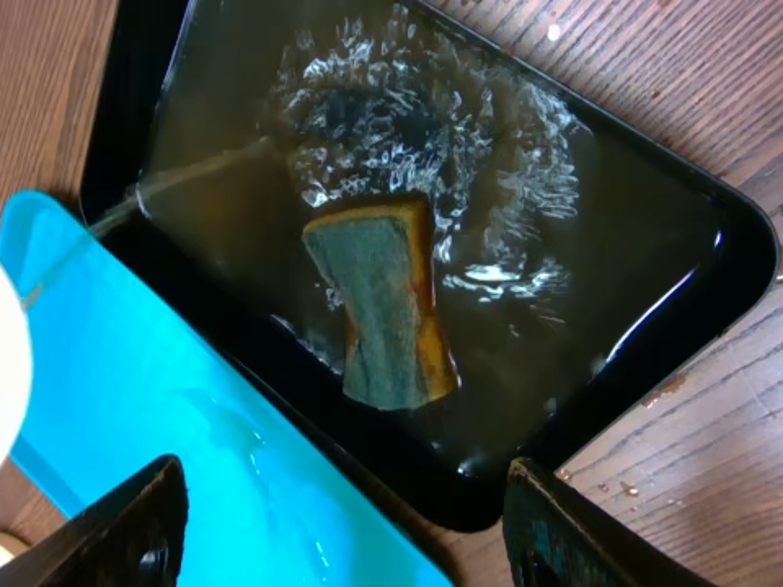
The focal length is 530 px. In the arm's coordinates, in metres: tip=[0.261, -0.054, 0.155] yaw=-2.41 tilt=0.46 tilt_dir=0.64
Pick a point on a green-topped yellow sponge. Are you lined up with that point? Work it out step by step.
Green-topped yellow sponge: at (387, 310)
Spot straight below the gripper: (508, 245)
Error right in the image ~ -0.046 m
Error up in the image ~ -0.031 m
Image right, in the arm's axes = (cos(yaw), sin(yaw)) = (cos(-2.41), sin(-2.41)) = (-0.744, -0.668)
Image up, in the arm's axes = (-sin(yaw), cos(yaw)) = (0.668, -0.744)
Move = error right * image right + error up * image up = -0.046 * (-0.744, -0.668) + (-0.031) * (0.668, -0.744) = (0.014, 0.054) m
New position = tip + move = (0.261, -0.054) + (0.014, 0.054) = (0.275, 0.000) m
Distance to move = sqrt(0.014**2 + 0.054**2) = 0.056 m
Lined up (within 0.02 m)? 0.056 >= 0.02, so no
